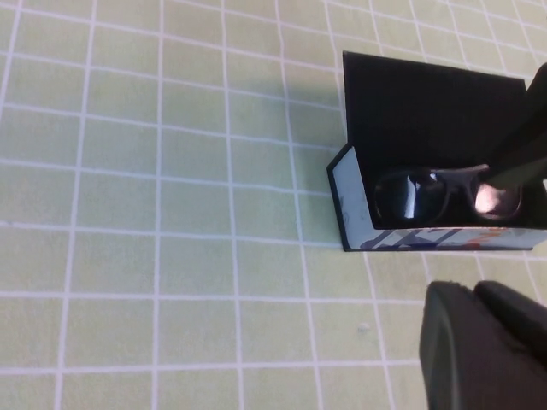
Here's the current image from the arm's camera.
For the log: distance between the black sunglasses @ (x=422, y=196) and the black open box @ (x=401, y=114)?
6.1 centimetres
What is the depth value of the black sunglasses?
34.3 centimetres
